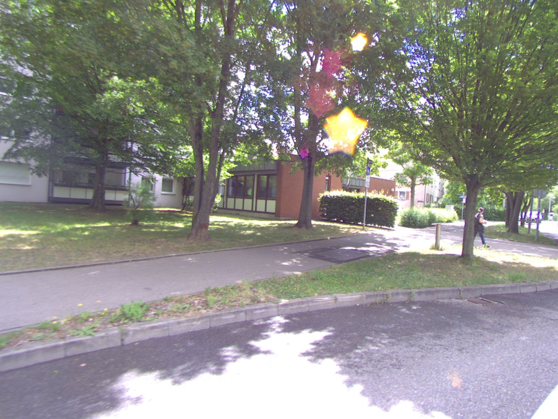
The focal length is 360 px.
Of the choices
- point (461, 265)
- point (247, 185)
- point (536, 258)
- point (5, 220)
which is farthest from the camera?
point (247, 185)

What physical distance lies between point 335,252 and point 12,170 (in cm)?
2419

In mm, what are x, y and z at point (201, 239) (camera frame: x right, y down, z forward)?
(-2122, 788, 9844)

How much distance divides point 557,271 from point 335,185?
16.0m

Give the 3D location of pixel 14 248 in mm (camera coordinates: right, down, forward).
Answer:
(-5563, 798, 7575)

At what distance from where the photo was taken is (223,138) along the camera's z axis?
7.85m

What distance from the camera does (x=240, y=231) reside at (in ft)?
45.7

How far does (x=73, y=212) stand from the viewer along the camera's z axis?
17492 mm

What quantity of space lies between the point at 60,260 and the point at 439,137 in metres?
8.33

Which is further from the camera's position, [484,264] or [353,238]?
[353,238]

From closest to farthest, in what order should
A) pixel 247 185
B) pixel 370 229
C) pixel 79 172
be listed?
1. pixel 370 229
2. pixel 247 185
3. pixel 79 172

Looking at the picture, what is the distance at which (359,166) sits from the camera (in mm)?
18999

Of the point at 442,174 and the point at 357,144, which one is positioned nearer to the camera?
the point at 442,174

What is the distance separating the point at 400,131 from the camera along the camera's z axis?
9.44 metres

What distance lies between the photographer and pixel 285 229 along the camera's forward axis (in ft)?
48.8

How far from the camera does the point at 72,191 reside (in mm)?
24486

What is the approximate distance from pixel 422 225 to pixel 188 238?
60.1 ft

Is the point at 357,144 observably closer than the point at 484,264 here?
No

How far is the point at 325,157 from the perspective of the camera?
15.6 metres

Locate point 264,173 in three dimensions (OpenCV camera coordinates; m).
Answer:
(-0.93, -2.16, 22.38)

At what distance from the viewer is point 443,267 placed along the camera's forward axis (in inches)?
314

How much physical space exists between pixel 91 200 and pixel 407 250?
1727 cm

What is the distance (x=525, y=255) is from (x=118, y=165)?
23.1 metres
